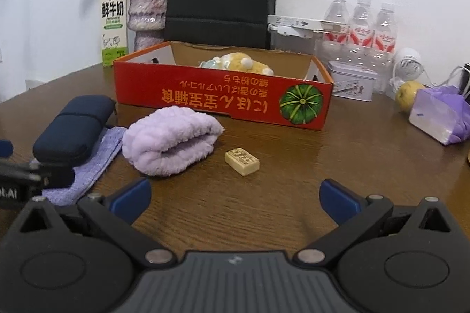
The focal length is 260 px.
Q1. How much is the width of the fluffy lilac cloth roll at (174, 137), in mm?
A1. 65 millimeters

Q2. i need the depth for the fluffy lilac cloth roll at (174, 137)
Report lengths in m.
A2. 0.224 meters

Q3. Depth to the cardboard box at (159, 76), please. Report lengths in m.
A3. 0.356 meters

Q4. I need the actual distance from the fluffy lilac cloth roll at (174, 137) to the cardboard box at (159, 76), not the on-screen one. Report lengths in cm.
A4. 16.3 centimeters

